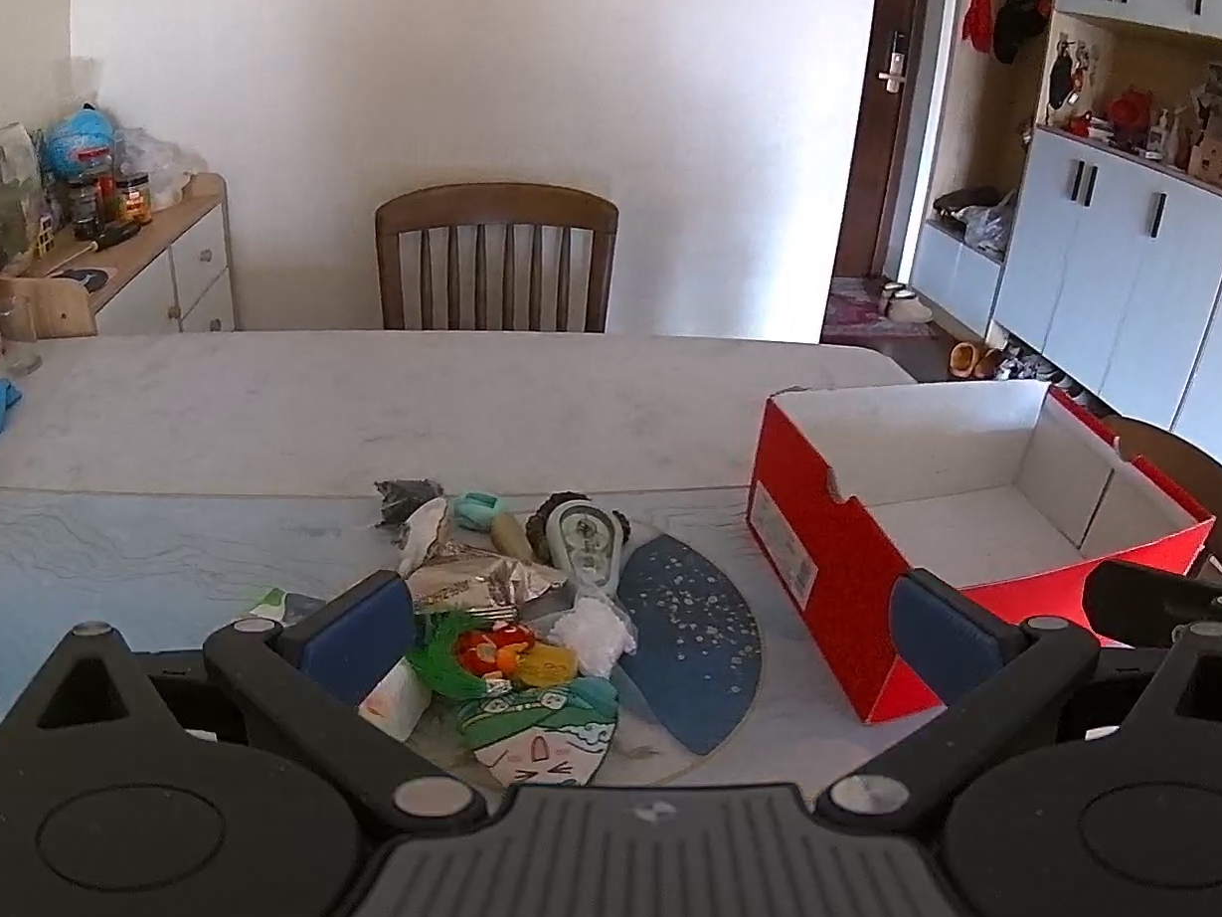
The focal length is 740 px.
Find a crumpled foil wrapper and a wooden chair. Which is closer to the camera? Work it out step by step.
Crumpled foil wrapper: at (482, 583), depth ≈ 40.3 cm
Wooden chair: at (497, 260), depth ≈ 135.8 cm
Compare the depths: 40.3 < 135.8
Answer: crumpled foil wrapper
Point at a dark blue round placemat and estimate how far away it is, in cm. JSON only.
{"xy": [691, 633], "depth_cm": 43.8}
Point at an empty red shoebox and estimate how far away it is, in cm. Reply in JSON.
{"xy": [960, 523], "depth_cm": 56.3}
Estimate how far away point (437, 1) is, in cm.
114.6
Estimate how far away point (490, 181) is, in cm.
126.7
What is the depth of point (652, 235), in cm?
146.4
